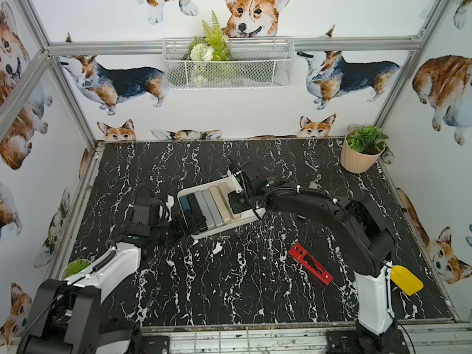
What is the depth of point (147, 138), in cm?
127.6
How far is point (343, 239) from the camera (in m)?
0.530
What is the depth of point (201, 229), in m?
0.954
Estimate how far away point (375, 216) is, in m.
0.553
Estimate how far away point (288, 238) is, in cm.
95.9
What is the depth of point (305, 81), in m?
1.083
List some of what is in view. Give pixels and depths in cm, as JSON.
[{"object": "red tool", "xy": [297, 252], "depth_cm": 91.3}, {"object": "potted green plant", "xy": [363, 147], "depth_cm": 103.2}]
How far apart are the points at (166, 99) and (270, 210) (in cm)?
63.8
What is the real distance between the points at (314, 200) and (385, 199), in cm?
59.5
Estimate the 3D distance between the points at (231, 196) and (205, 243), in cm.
19.1
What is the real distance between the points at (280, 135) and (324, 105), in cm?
21.9
